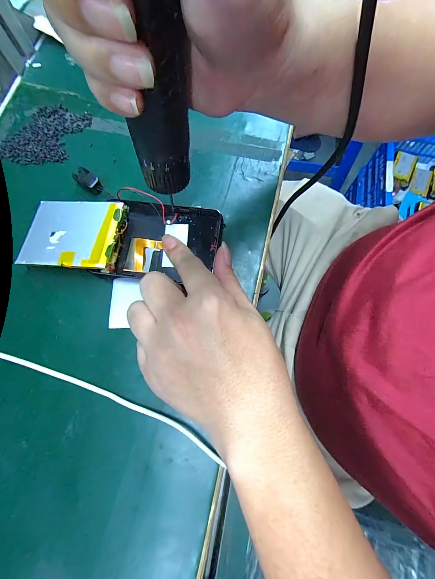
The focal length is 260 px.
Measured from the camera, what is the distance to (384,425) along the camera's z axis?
0.211 meters

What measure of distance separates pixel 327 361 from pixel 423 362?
8.1 centimetres

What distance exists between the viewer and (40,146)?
25.6 centimetres

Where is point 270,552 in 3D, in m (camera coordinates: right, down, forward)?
(0.029, 0.144, 0.141)

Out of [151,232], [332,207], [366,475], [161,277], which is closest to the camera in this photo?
[161,277]

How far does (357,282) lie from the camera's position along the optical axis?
0.838 feet

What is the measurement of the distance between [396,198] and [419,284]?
0.781 metres

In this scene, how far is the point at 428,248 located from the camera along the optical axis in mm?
226

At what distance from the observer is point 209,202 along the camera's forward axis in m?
0.244

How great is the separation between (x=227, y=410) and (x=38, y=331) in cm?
16.9

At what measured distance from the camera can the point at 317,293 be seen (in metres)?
0.342

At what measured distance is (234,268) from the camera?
0.226 m

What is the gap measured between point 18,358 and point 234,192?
0.764ft

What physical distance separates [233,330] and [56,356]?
0.496 ft

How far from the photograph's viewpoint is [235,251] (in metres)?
0.232

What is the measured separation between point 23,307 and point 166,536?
0.205 m

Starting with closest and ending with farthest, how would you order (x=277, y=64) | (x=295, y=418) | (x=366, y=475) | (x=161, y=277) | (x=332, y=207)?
(x=277, y=64)
(x=295, y=418)
(x=161, y=277)
(x=366, y=475)
(x=332, y=207)

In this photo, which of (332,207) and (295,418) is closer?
(295,418)

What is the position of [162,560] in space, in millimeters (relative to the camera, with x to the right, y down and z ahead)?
(-38, 184, 175)

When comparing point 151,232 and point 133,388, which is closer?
point 133,388

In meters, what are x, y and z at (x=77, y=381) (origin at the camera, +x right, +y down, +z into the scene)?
(-0.109, 0.072, 0.201)

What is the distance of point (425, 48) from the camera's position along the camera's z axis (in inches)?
6.89

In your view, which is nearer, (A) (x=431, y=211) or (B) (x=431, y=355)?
(B) (x=431, y=355)
